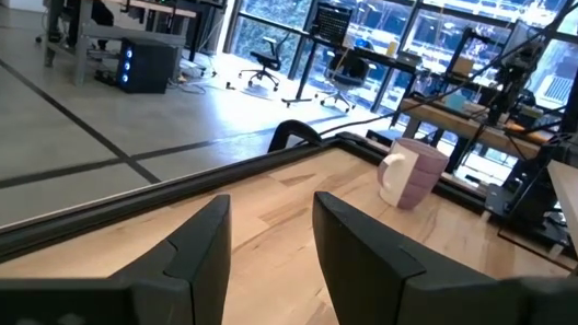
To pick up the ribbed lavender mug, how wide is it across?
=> approximately 0.09 metres
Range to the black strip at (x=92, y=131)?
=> approximately 2.36 metres
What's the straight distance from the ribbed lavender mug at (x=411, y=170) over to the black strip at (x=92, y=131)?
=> approximately 2.20 metres
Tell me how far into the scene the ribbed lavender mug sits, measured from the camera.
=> approximately 0.55 metres
